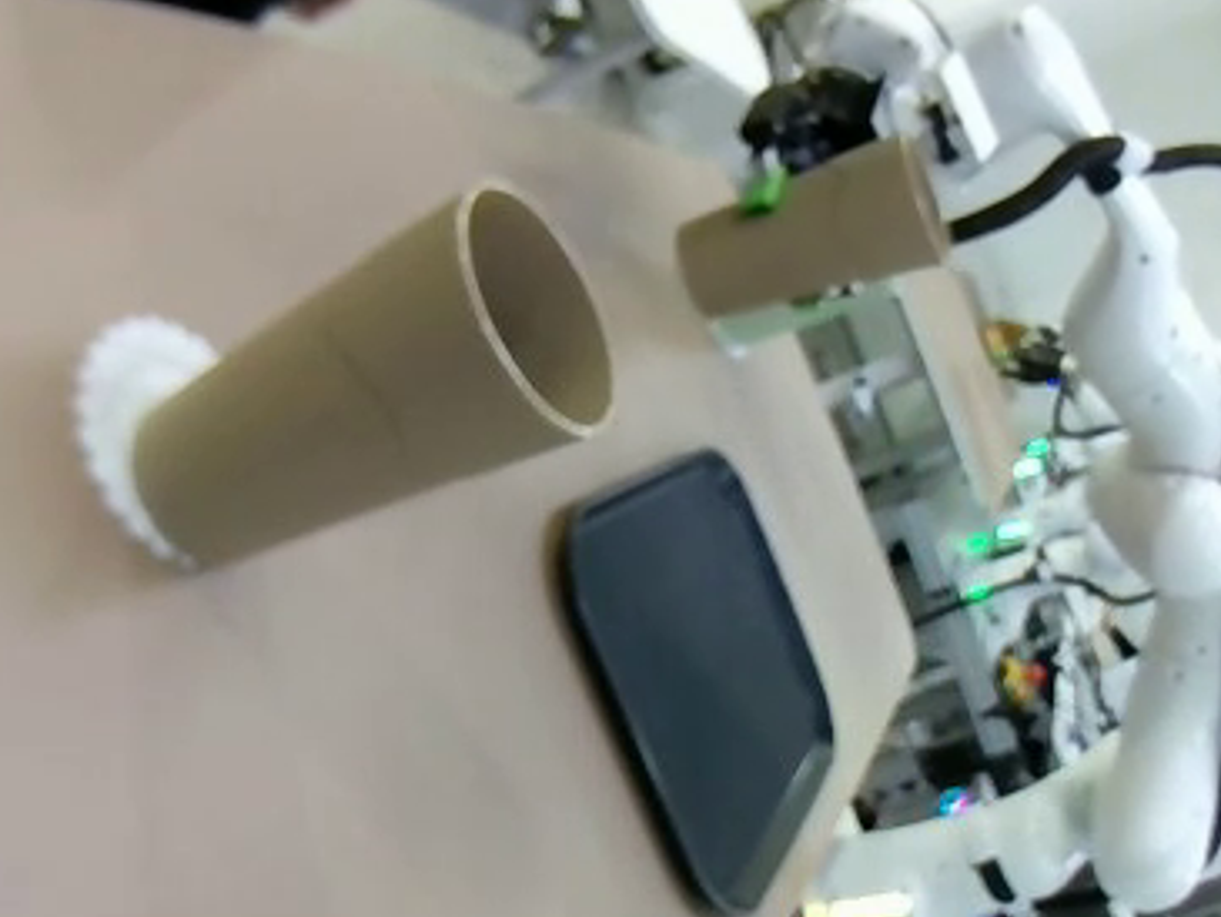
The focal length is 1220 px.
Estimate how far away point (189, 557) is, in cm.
40.8
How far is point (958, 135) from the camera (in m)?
0.787
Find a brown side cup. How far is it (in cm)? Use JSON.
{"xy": [446, 363], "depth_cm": 33.9}
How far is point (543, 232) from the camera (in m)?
0.396
